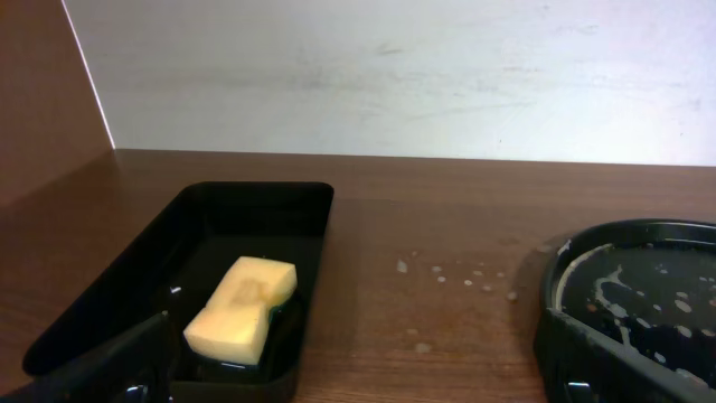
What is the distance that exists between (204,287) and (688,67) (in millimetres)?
694

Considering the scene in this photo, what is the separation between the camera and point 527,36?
1.676 feet

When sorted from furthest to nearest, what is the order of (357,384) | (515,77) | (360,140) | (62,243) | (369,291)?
1. (360,140)
2. (515,77)
3. (62,243)
4. (369,291)
5. (357,384)

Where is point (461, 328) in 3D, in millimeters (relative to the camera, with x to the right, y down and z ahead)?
(87, 107, 307)

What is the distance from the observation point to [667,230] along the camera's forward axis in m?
0.396

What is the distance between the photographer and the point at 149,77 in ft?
1.973

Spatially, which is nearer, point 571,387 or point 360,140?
point 571,387

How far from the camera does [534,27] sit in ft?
1.654

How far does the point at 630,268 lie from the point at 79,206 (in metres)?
0.672

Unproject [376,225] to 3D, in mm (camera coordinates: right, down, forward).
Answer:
(21, 29, 443)

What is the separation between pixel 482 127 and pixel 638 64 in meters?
0.225

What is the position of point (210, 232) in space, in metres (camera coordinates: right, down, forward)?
(-0.180, 0.037, 0.442)

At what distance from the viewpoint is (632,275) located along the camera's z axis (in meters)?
0.351

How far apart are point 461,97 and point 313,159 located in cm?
25.8

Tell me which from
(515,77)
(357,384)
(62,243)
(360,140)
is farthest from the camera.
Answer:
(360,140)

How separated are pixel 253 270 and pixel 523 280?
25.7 cm

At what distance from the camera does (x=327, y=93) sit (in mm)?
582

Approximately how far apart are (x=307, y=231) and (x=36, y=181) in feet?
1.428

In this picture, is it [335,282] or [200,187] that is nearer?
[335,282]

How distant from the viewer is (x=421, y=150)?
0.614 m

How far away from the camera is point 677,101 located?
532 mm

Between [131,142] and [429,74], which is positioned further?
[131,142]

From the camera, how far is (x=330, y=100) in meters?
0.587
